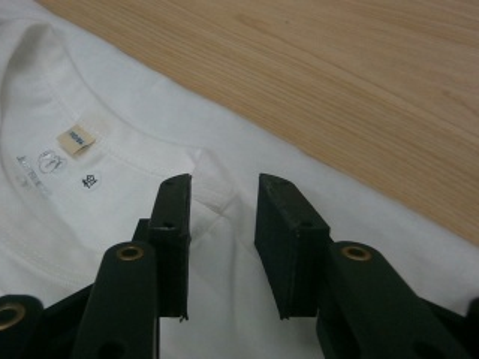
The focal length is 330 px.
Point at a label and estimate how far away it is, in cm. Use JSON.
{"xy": [75, 139], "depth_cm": 15.0}
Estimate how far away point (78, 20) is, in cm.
20.2
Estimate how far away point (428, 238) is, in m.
0.106
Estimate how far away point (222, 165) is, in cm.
13.2
